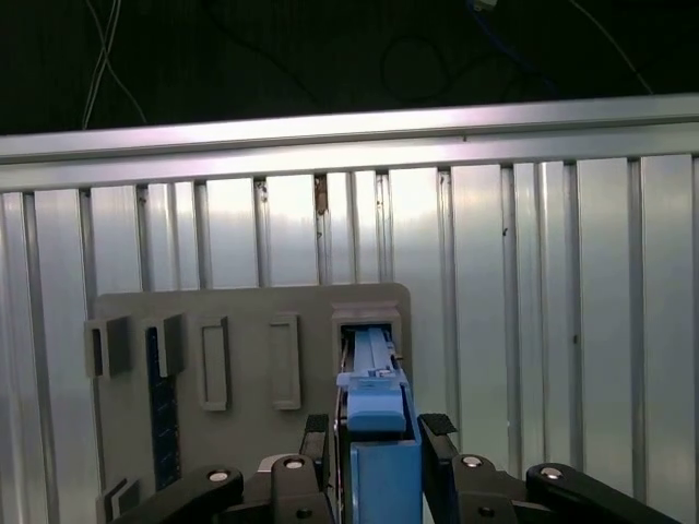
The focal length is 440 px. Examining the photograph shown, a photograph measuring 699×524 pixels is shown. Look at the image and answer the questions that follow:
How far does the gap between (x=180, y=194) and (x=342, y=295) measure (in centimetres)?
12.7

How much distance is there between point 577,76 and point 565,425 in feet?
3.54

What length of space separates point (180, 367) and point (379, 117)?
0.20m

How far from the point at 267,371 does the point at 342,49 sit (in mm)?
1035

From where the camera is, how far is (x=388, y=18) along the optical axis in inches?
43.06

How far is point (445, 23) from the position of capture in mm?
1088

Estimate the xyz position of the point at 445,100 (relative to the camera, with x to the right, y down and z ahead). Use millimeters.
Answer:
(250, -422, 1099)

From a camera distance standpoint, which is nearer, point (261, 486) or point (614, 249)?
point (261, 486)

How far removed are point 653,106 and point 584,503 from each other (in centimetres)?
26.8

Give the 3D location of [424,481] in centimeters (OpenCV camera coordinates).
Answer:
(2.4, 6.7, 13.4)

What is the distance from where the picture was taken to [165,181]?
289mm

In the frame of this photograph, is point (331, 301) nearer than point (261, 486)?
No

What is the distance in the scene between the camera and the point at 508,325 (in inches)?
11.16

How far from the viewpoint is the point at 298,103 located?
111.8 centimetres

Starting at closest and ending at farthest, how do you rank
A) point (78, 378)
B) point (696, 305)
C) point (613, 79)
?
point (696, 305) < point (78, 378) < point (613, 79)

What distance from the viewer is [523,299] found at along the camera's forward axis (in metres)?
0.28

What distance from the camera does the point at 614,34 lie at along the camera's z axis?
106.8 centimetres

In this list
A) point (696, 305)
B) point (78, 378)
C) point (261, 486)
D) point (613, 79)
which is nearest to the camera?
point (261, 486)

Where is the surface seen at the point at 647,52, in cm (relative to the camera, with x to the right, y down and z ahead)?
(74.7, -53.2, 106.7)

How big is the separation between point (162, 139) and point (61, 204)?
0.08 metres

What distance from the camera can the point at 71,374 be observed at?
296 millimetres

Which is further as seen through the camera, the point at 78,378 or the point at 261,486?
the point at 78,378

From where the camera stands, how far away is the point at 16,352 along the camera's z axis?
0.975 ft
